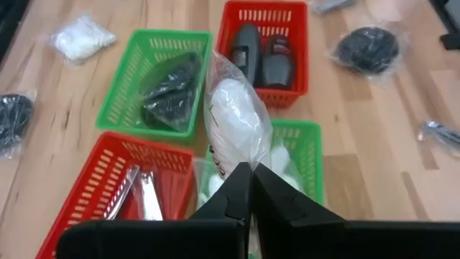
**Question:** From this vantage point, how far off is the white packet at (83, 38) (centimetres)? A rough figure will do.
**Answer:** 38cm

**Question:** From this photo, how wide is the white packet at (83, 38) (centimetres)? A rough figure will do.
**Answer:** 8cm

